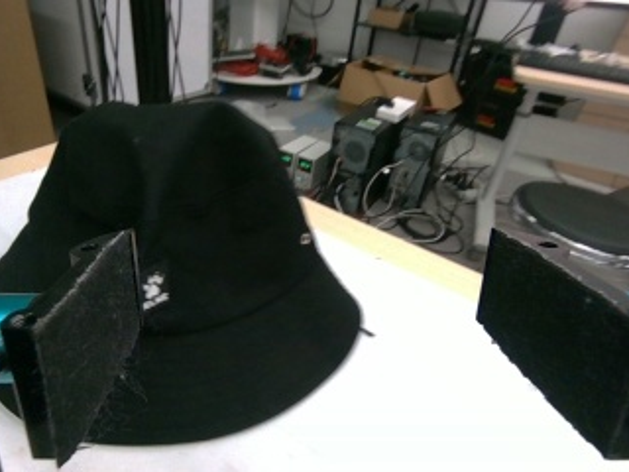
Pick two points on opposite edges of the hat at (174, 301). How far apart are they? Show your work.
Physical size: about 22.5 cm
Edge pixels: (82, 116), (238, 429)
Size in the image = sqrt((238 - 82)^2 + (429 - 116)^2) = 350 px
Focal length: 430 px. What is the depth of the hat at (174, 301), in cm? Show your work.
Distance from the camera = focal length * physical size / size in the image = 430 * 22.5 / 350 = 27.6 cm
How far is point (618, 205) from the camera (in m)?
1.058
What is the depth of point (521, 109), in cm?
155.7
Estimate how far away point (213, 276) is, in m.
0.289
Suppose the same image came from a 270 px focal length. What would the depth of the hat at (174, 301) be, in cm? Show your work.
Distance from the camera = focal length * physical size / size in the image = 270 * 22.5 / 350 = 17.4 cm
